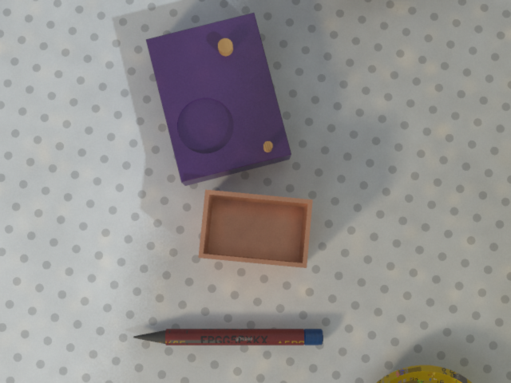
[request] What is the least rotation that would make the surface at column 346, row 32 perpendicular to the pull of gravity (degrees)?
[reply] 0
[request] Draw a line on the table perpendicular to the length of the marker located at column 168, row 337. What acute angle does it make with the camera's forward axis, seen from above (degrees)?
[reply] 0
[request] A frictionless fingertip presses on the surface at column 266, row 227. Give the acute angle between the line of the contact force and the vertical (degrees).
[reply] 0
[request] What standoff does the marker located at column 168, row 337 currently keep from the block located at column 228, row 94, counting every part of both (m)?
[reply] 0.10
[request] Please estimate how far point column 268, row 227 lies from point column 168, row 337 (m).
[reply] 0.11
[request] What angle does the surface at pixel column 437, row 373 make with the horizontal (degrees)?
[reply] 59
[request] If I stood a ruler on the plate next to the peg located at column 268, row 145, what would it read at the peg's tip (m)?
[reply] 0.01
